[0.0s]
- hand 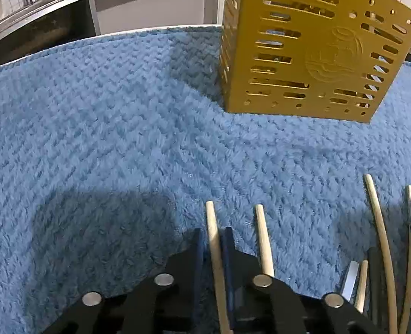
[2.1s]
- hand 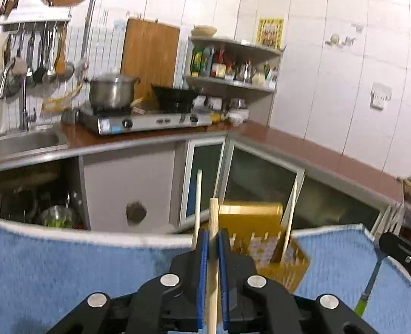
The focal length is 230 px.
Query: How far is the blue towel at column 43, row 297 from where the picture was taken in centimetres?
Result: It's 26.0 cm away.
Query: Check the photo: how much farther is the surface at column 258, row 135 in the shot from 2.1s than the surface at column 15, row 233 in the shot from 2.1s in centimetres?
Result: The surface at column 258, row 135 in the shot from 2.1s is 114.7 cm farther back.
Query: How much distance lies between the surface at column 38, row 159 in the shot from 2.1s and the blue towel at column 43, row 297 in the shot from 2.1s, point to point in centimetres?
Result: That's roughly 64.9 cm.
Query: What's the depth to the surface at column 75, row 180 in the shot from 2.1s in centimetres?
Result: Maybe 93.2 cm.
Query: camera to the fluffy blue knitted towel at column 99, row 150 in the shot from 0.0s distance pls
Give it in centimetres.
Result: 15.9 cm.
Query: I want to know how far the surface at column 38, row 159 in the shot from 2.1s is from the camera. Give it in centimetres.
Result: Depth: 73.1 cm.
